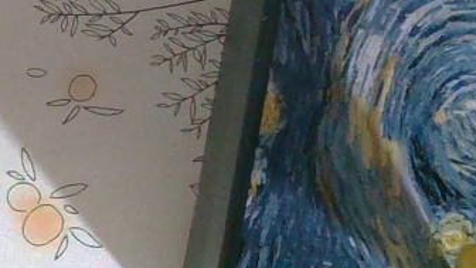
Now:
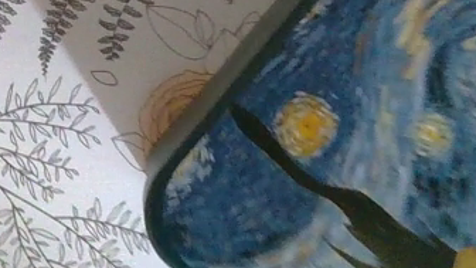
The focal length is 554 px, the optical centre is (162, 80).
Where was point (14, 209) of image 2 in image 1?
out of view
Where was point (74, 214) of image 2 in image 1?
out of view
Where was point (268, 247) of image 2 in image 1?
out of view
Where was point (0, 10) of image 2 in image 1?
out of view
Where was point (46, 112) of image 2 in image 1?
out of view
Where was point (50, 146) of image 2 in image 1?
out of view
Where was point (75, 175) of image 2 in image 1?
out of view
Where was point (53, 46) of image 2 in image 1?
out of view
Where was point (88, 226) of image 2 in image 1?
out of view
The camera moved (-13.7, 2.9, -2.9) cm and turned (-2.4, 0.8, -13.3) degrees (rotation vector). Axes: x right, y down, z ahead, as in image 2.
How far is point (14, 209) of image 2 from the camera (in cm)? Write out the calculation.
Same point in image 1: out of view, so can't triangulate
Depth by eye ≈ 18.6 cm
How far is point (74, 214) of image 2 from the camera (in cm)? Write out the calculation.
Same point in image 1: out of view, so can't triangulate
Depth by eye ≈ 18.7 cm
